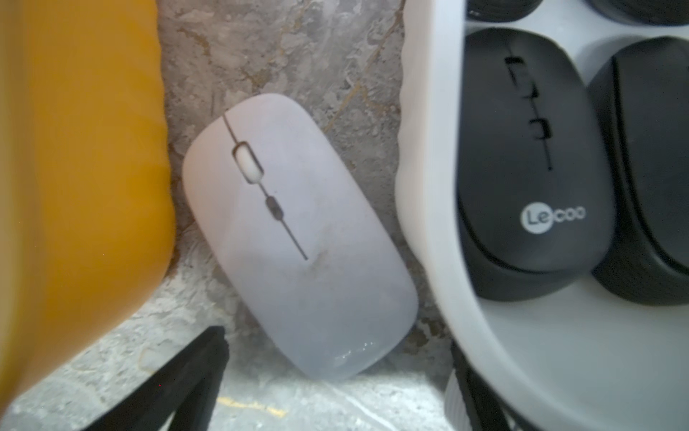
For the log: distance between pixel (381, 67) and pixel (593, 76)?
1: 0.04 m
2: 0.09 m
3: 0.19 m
2

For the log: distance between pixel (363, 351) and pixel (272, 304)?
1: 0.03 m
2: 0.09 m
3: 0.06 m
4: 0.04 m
4

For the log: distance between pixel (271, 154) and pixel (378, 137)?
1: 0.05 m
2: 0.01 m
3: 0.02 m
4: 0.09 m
1

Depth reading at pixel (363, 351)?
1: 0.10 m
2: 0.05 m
1

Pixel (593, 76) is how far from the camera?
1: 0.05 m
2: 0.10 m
2

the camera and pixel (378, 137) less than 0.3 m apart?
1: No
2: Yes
2

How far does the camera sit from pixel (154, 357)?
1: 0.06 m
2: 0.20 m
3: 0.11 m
3

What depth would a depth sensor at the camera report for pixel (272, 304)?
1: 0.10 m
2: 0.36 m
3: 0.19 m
1

